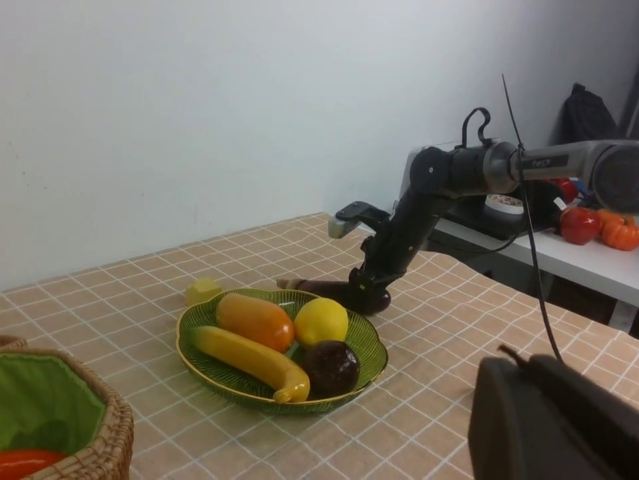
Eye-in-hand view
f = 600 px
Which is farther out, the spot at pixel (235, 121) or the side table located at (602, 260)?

the side table located at (602, 260)

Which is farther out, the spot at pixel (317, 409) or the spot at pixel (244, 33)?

the spot at pixel (244, 33)

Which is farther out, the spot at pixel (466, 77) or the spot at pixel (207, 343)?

the spot at pixel (466, 77)

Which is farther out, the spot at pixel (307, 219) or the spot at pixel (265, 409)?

the spot at pixel (307, 219)

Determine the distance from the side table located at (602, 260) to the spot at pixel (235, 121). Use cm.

81.2 cm

